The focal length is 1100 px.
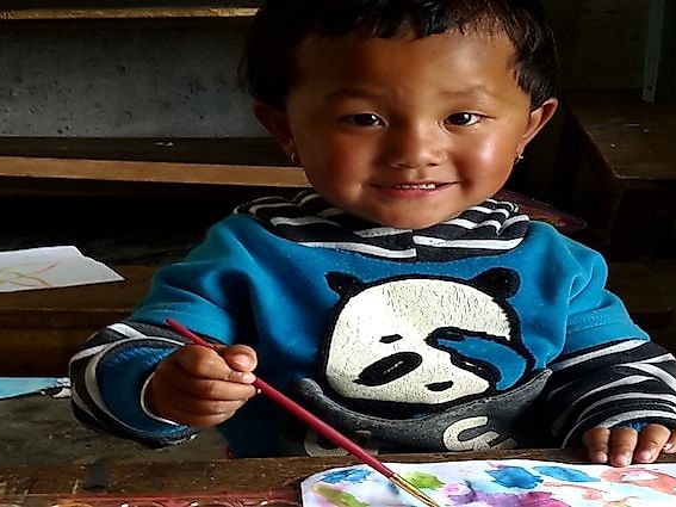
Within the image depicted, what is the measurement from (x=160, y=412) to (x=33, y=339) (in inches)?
23.6

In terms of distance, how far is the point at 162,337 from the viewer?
757 millimetres

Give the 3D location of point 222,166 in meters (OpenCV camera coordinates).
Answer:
(-0.26, -0.20, 2.50)

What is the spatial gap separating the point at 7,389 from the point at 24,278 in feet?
3.29

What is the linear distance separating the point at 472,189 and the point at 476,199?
0.06 feet

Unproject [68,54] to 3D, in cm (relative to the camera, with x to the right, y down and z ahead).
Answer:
(-81, -60, 332)

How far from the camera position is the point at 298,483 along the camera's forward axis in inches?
25.0

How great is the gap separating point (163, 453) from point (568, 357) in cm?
126

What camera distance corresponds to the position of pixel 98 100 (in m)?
3.36

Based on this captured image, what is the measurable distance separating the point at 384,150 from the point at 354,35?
0.08 m

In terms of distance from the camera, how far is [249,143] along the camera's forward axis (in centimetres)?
312

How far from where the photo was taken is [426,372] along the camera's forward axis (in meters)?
0.80

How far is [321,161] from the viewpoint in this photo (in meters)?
0.77

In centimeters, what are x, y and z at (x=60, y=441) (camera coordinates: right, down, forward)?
(-51, 35, 203)

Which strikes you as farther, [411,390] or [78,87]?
[78,87]

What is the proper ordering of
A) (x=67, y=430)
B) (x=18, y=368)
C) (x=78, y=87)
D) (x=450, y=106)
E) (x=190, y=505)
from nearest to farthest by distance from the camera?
(x=190, y=505)
(x=450, y=106)
(x=18, y=368)
(x=67, y=430)
(x=78, y=87)

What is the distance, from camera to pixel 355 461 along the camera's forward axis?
67cm

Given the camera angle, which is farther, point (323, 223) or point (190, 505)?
point (323, 223)

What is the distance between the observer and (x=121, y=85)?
11.0 ft

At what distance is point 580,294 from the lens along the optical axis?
85 cm

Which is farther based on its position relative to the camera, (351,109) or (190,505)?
(351,109)

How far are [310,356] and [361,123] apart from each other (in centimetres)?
18

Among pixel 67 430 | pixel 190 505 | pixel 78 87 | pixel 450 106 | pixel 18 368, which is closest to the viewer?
pixel 190 505
